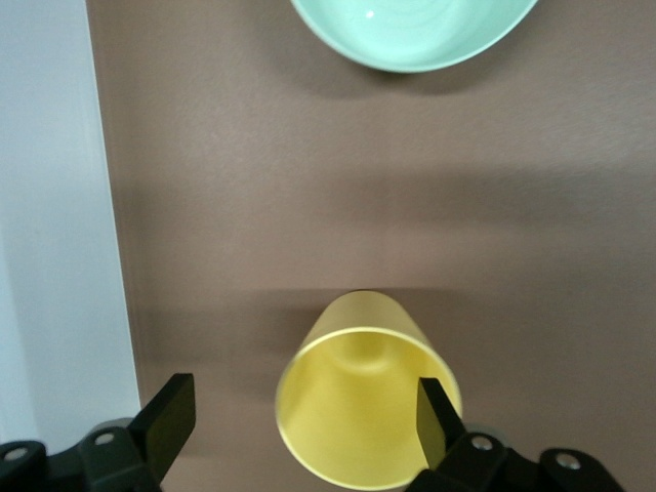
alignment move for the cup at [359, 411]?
2.6 cm to the right; 3.0 cm down

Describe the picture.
A black two-fingered gripper reaches toward a yellow cup on a brown surface, with part of a mint-green bowl at the top and a pale panel on the left.

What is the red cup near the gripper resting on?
The cup is yellow, not red, and it rests on a brown surface.

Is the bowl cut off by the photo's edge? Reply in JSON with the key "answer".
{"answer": "yes"}

